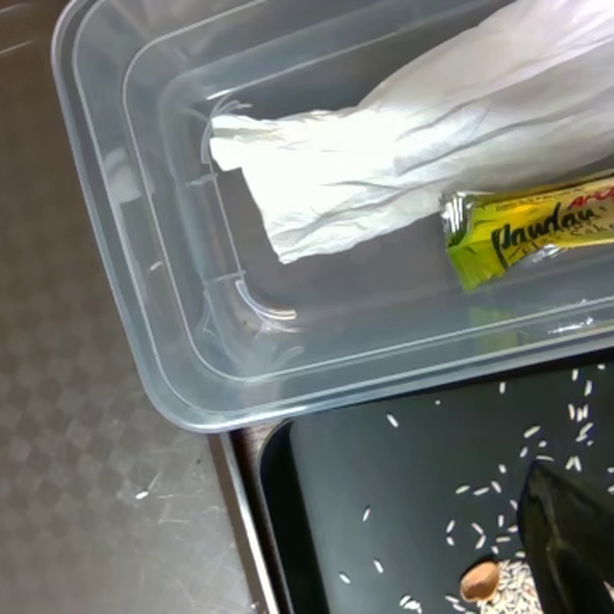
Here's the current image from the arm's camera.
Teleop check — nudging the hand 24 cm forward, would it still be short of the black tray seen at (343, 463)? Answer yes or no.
no
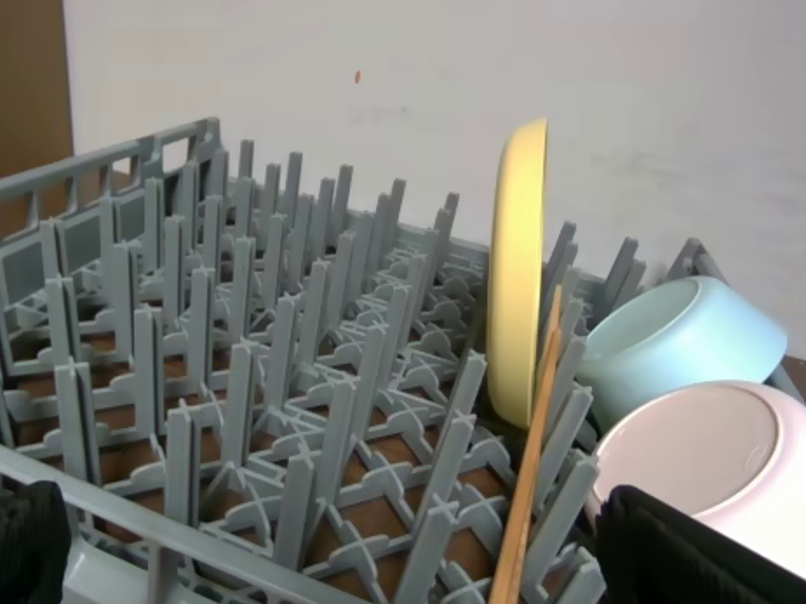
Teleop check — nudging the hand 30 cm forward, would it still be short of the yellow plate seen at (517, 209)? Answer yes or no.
no
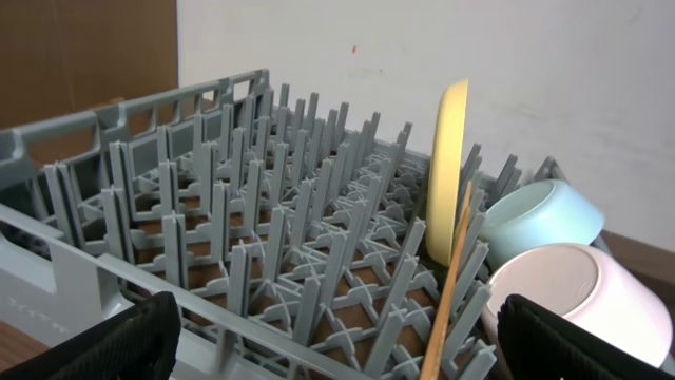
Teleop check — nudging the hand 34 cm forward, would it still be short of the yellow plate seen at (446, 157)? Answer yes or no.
no
